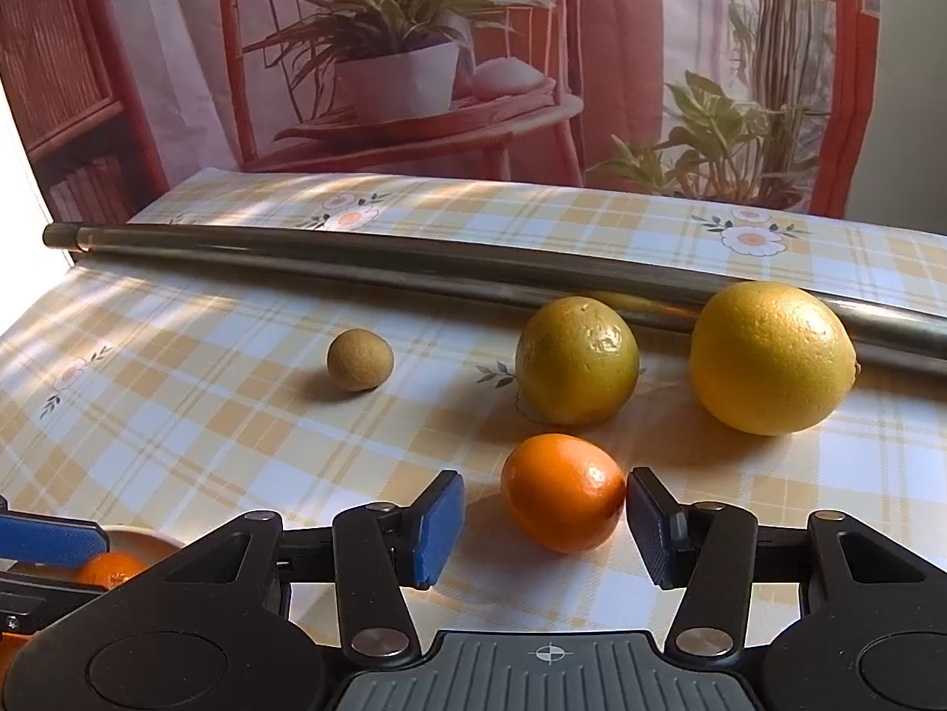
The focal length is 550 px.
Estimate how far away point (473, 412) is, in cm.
22.1
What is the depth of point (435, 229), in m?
0.340
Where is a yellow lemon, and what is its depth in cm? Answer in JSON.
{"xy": [771, 363], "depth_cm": 17.0}
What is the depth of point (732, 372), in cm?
17.9
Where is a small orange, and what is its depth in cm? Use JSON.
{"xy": [562, 487], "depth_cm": 15.8}
